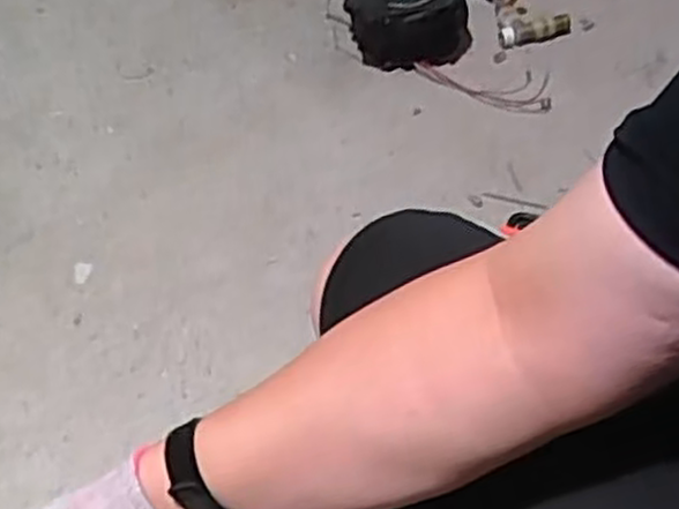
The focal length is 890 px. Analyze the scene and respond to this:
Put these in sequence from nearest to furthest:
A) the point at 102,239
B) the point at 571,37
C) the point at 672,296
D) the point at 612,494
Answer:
the point at 672,296 < the point at 612,494 < the point at 102,239 < the point at 571,37

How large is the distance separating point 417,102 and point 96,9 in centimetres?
56.9

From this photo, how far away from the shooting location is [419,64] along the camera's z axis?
136.2cm

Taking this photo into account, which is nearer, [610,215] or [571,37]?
[610,215]

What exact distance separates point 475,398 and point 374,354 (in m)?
0.065

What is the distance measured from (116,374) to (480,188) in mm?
545

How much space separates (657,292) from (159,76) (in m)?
1.122

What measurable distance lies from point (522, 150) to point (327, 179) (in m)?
0.278

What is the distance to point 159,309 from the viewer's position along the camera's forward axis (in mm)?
1112

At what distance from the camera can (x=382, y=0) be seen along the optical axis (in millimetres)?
1287

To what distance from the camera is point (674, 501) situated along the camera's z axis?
1.487 feet

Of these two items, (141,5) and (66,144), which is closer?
(66,144)

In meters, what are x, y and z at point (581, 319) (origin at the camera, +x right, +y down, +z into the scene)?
(0.107, 0.029, 0.395)

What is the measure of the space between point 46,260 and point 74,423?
0.767 ft

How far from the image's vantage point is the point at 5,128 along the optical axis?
1.314 metres

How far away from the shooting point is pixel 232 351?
42.33 inches

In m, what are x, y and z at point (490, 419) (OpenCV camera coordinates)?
(0.072, 0.079, 0.424)

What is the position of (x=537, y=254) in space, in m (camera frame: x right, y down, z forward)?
(0.093, 0.000, 0.419)

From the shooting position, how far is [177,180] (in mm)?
1241

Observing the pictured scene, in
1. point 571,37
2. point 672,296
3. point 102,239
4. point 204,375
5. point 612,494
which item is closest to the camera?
point 672,296

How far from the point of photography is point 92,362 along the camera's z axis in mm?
1077

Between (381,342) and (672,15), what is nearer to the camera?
(381,342)

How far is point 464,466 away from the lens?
0.440 metres
